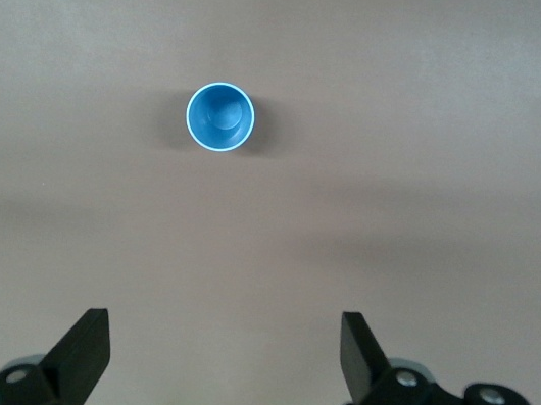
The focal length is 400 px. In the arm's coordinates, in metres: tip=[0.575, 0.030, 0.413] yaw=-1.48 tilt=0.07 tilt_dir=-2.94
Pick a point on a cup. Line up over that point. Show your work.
Cup: pixel (220, 117)
Going straight down, the gripper lands at: (242, 165)
Error right in the picture: about -0.029 m
Error up in the picture: about 0.068 m
Picture right, in the arm's axes = (cos(yaw), sin(yaw)) = (cos(-1.48), sin(-1.48)) = (0.091, -0.996)
Picture up, in the arm's axes = (-sin(yaw), cos(yaw)) = (0.996, 0.091)
Move = error right * picture right + error up * picture up = -0.029 * (0.091, -0.996) + 0.068 * (0.996, 0.091) = (0.065, 0.035) m
Goal = tip + move = (0.575, 0.030) + (0.065, 0.035) = (0.640, 0.065) m
Length of the move = sqrt(0.065^2 + 0.035^2) = 0.074 m
Lined up before moving (within 0.02 m)? 0.074 >= 0.02, so no
